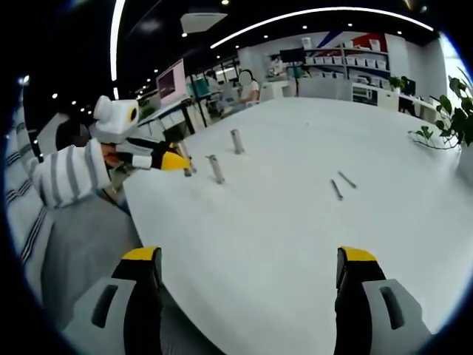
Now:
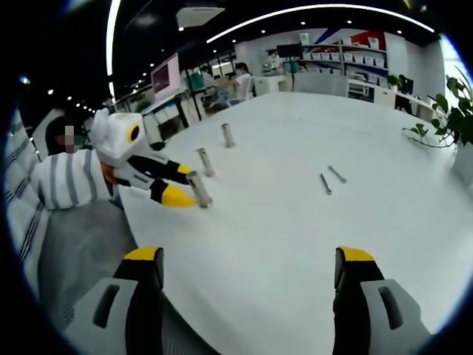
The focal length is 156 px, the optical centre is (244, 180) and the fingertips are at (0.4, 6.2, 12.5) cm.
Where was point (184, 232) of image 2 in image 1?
[192, 237]
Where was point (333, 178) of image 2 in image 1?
[344, 184]
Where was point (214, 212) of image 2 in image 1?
[223, 217]
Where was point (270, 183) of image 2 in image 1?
[280, 190]
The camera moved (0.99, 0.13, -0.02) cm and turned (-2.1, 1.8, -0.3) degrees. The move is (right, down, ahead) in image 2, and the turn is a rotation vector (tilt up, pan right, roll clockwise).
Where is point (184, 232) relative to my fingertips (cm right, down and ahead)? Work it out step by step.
In image 1: (192, 237)
Lens distortion: small
Without the rotation = (192, 237) rotated by (2.1, -1.8, 0.3) degrees = (187, 231)
Shift in x = 187 - 184 = 3 px, too small to triangulate
Depth by eye ≈ 22.0 cm
Right of the camera ≈ -9.4 cm
Down from the camera ≈ 8.2 cm
Offset = (right, down, depth) - fingertips = (-9.4, 8.2, 22.0) - (0.4, 6.2, 12.5) = (-9.8, 2.0, 9.5) cm
Between the fingers? no
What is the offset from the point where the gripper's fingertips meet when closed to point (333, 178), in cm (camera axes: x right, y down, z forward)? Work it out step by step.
In image 1: (344, 184)
Lens distortion: too large to triangulate
Depth by eye ≈ 24.4 cm
Right of the camera ≈ 15.6 cm
Down from the camera ≈ -0.2 cm
Offset = (right, down, depth) - fingertips = (15.6, -0.2, 24.4) - (0.4, 6.2, 12.5) = (15.2, -6.4, 11.9) cm
Between the fingers? no
